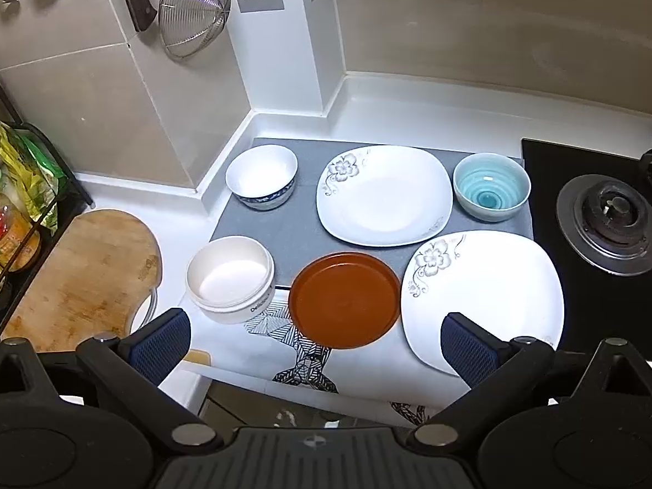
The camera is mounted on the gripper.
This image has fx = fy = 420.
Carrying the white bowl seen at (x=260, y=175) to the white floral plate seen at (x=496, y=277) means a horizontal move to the right in the frame.
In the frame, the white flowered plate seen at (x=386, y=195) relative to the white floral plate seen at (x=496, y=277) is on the left.
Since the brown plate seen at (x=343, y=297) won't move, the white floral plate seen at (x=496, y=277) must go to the left in the image to meet it.
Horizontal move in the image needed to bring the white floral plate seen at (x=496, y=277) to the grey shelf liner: left.
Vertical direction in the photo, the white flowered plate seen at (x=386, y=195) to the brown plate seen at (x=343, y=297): down.
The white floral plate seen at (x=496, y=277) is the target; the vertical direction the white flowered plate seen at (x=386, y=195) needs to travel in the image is down.
